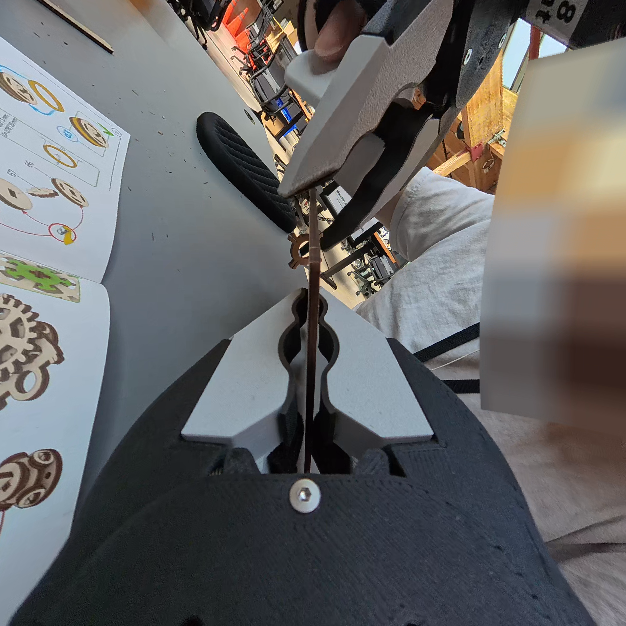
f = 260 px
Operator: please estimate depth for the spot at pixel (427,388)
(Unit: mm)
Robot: Around 76 mm.
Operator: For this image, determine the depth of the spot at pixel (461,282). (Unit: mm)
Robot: 352 mm or so.
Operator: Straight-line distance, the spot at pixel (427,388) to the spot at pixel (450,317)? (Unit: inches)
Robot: About 12.0 in.
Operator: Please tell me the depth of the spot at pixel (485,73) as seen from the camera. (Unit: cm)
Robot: Somewhere near 15.8 cm.
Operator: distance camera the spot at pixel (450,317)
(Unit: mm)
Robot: Depth: 343 mm.
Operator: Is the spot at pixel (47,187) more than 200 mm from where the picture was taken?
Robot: no
